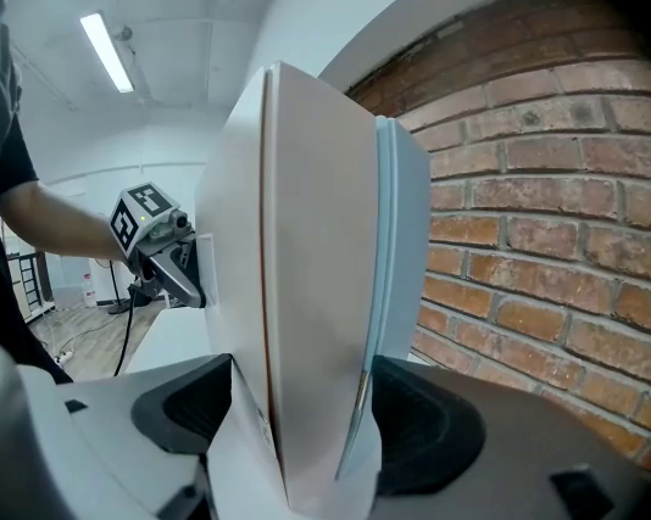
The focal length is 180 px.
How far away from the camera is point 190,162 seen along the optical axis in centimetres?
221.4

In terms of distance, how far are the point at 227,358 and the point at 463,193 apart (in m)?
0.395

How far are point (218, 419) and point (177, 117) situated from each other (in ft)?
12.306

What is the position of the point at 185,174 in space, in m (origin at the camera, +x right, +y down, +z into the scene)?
(-2.091, -1.354, 2.216)

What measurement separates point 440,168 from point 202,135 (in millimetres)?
3363

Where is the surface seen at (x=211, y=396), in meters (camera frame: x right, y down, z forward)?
(-0.044, 0.055, 0.054)

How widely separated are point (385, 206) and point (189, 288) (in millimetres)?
212

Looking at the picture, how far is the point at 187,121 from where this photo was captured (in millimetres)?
2034

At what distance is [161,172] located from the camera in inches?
79.28

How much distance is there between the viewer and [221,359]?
0.227 ft

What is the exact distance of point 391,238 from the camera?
0.261ft

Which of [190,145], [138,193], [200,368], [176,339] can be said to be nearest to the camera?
[200,368]

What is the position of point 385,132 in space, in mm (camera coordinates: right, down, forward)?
(28, -56, 72)

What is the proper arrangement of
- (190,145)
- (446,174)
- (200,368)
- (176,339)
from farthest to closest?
1. (190,145)
2. (176,339)
3. (446,174)
4. (200,368)

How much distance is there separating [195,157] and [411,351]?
338.6 cm

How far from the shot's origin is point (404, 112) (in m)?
0.353

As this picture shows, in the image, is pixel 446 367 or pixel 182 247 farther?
pixel 446 367

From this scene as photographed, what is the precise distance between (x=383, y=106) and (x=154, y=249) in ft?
1.884

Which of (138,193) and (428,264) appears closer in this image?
(138,193)

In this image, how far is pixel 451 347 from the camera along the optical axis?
12.04 inches

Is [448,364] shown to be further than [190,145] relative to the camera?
No

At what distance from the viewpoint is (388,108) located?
1.264 feet

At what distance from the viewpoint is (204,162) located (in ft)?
7.611
